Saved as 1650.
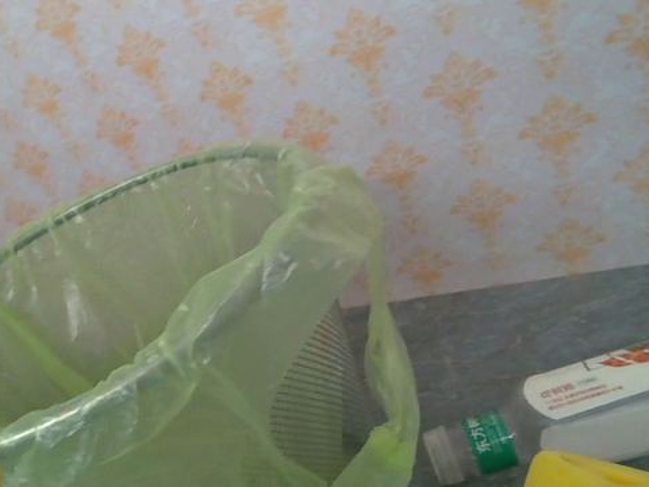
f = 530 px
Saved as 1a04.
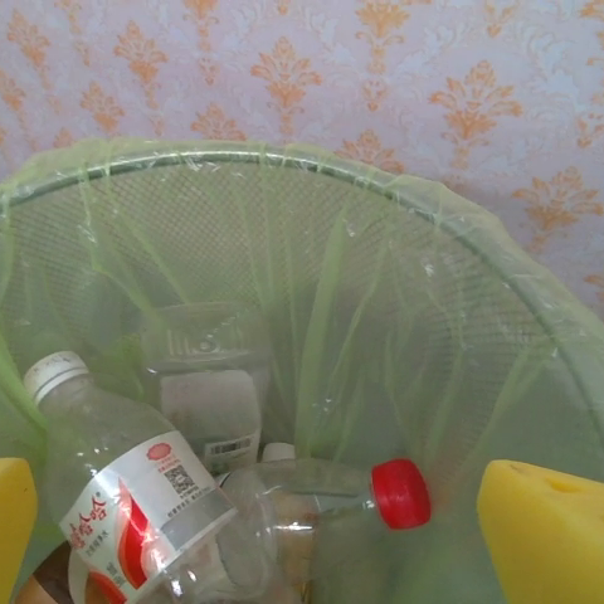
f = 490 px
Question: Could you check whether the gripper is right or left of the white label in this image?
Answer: right

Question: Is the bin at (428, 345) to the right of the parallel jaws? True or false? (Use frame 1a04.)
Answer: True

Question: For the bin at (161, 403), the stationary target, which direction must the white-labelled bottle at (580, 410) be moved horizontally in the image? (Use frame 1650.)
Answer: left

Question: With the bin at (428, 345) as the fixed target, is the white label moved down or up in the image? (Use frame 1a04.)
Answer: up

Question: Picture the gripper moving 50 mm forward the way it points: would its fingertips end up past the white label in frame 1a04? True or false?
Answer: False

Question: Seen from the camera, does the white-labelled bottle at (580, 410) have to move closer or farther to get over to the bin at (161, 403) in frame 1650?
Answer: closer

